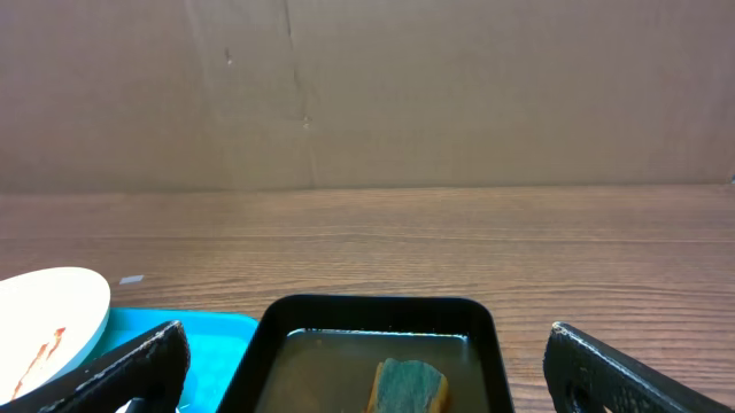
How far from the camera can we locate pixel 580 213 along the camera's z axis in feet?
1.684

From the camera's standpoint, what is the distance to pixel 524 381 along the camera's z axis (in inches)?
11.28

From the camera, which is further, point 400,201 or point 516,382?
point 400,201

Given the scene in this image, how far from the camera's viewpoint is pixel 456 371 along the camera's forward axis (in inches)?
11.56

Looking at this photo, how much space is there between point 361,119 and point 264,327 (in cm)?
37.3

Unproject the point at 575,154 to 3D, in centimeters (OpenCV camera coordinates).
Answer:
(32.8, -7.9, 57.5)

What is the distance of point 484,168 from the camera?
602mm

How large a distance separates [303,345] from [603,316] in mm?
275

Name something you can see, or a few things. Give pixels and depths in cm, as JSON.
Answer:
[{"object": "basin", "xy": [379, 309], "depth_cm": 32.6}]

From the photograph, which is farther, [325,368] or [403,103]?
[403,103]

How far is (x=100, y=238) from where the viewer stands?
550mm

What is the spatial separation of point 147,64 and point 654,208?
2.555ft

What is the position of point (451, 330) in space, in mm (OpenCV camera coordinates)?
(76, 110, 324)

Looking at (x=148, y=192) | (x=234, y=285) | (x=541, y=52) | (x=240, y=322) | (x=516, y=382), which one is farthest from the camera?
(x=148, y=192)

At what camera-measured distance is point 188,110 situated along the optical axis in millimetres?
609

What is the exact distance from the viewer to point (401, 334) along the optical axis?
0.332 metres

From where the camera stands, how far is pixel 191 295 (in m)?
0.411

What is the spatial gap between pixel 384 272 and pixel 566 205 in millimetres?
302
